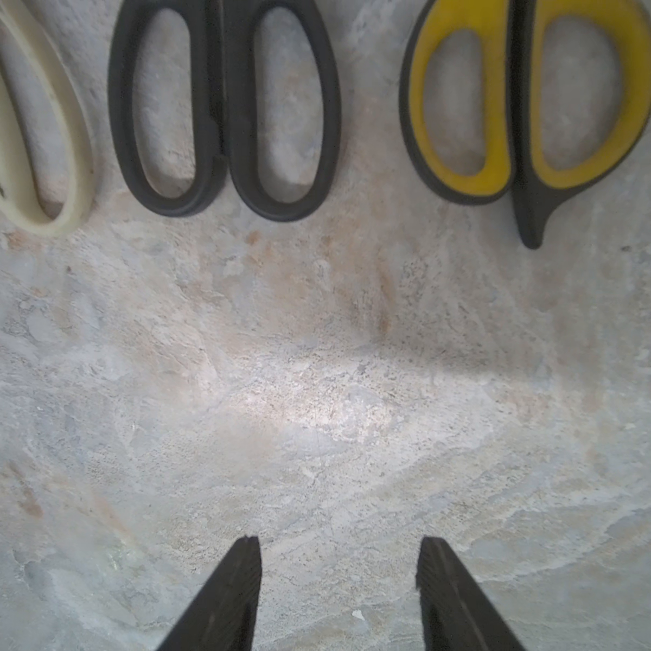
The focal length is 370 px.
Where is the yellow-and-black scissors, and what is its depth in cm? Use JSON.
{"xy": [508, 23], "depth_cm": 9.5}
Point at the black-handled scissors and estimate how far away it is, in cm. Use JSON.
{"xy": [222, 52], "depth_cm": 10.9}
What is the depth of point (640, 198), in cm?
11.4
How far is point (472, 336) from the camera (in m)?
0.13
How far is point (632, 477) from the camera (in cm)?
14.3
